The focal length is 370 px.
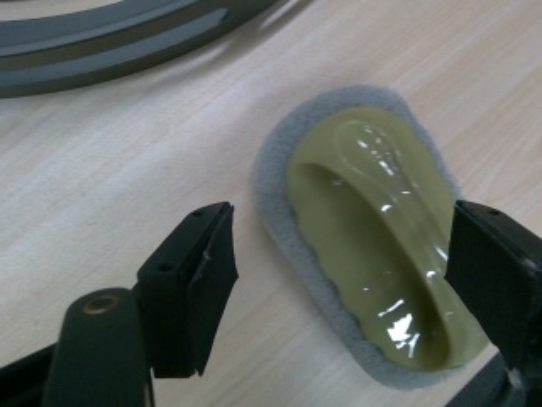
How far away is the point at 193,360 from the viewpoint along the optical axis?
0.07 metres

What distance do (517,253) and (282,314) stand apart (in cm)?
11.6

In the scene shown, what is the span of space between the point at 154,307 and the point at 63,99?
11.7 cm

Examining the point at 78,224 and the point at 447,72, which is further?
the point at 447,72

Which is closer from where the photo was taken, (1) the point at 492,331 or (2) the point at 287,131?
(1) the point at 492,331

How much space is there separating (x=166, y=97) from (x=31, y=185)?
6.2 cm

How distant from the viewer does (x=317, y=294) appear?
0.16 m

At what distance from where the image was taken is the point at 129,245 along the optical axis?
6.21 inches

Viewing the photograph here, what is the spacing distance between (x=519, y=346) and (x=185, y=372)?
6.6 centimetres

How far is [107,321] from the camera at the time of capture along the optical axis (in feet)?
0.21

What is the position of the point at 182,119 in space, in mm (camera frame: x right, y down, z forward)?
(-37, -35, 158)

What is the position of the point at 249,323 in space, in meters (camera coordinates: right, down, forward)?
(-0.009, 0.054, 0.167)

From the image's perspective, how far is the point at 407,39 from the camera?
17.1 cm

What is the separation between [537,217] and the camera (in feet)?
0.61

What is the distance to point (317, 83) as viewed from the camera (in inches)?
6.51

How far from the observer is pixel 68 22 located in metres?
0.14

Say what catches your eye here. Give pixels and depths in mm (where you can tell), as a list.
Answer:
- pale wooden table (82, 170): 154 mm
- olive-green scrubber (371, 229)
- dark slotted metal rack (75, 39): 119 mm

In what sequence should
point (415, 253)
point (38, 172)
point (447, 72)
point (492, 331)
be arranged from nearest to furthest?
point (492, 331)
point (415, 253)
point (38, 172)
point (447, 72)
